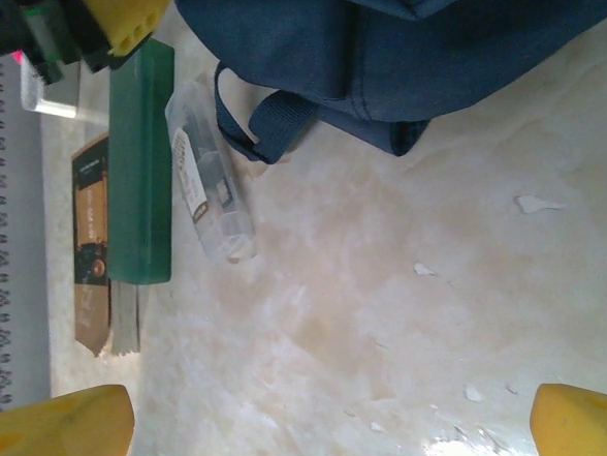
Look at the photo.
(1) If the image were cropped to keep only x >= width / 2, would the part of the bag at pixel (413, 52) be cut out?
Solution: no
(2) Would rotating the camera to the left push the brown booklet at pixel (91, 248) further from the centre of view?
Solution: no
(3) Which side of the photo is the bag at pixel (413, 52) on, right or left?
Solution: right
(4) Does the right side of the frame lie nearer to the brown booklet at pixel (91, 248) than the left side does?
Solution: no
